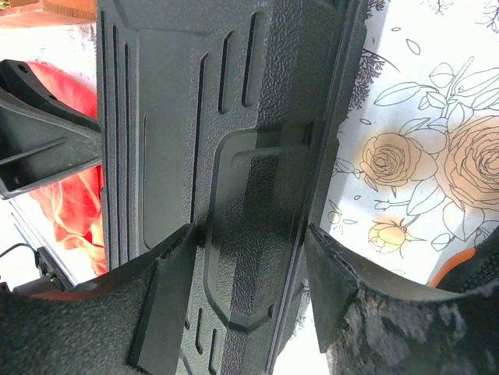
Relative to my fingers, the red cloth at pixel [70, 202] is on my left.
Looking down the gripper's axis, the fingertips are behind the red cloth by 11.4 cm.
